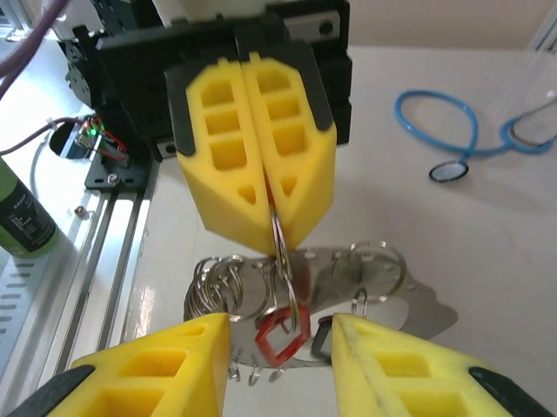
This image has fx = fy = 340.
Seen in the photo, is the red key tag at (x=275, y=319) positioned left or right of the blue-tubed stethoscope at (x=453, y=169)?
left
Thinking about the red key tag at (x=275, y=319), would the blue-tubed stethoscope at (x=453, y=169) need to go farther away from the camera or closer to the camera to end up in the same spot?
closer
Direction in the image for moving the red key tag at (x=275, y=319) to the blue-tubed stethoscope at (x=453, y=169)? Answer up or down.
up
